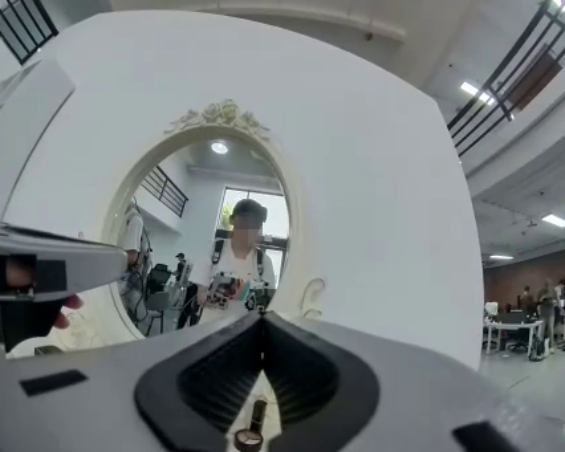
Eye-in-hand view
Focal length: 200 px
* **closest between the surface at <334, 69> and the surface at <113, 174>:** The surface at <113, 174>
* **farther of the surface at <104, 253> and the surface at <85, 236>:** The surface at <85, 236>
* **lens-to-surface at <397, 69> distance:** 343.9 cm
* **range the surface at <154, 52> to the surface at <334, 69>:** 78.7 cm
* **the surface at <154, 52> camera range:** 58.1 cm
